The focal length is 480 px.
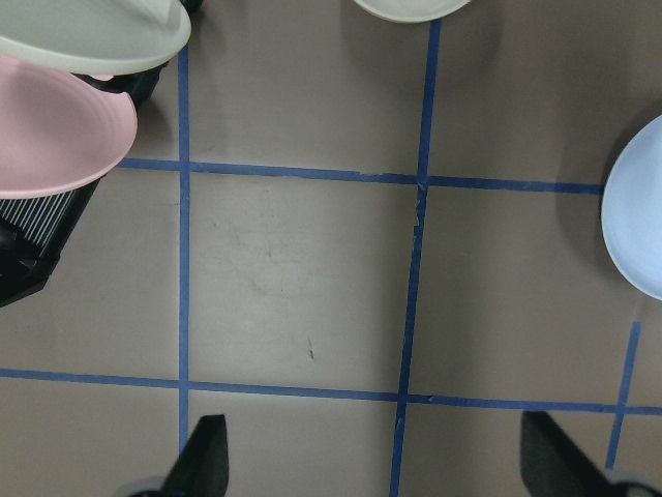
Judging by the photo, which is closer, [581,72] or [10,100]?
[10,100]

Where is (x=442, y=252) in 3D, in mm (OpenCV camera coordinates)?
(112, 2, 496)

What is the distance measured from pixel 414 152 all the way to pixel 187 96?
22.9 centimetres

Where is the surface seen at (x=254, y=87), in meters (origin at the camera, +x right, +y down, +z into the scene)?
(-0.077, -0.158, 0.467)

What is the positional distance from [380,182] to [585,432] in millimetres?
362

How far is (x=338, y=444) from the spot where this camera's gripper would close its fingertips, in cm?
41.4

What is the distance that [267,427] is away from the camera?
538 mm

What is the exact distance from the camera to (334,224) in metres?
0.49

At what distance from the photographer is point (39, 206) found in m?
0.48

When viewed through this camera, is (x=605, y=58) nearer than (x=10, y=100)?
No

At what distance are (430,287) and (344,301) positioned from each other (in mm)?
91

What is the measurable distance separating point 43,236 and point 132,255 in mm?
89

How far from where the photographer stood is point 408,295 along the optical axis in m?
0.51

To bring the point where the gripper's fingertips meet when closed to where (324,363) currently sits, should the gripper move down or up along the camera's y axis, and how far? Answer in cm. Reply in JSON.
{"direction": "down", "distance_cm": 6.6}

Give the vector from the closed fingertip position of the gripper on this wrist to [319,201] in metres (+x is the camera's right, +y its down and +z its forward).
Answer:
(-0.027, -0.107, 0.327)

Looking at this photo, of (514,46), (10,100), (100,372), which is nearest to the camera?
(10,100)

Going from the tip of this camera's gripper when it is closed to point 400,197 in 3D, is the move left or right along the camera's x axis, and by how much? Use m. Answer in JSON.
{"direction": "right", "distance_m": 0.055}

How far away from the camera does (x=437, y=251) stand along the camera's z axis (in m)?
0.50

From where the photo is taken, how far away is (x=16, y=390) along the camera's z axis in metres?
0.53

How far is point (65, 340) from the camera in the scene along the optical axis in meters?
0.52

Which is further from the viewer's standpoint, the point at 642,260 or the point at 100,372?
the point at 100,372

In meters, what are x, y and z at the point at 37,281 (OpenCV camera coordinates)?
(-0.303, 0.031, 0.491)

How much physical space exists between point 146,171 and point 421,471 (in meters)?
0.44

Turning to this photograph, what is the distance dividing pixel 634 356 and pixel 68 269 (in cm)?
61.1

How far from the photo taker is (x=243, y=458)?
546mm

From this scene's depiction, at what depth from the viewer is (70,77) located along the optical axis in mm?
438

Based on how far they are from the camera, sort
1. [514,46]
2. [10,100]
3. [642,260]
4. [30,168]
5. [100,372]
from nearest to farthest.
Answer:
[30,168]
[10,100]
[514,46]
[642,260]
[100,372]
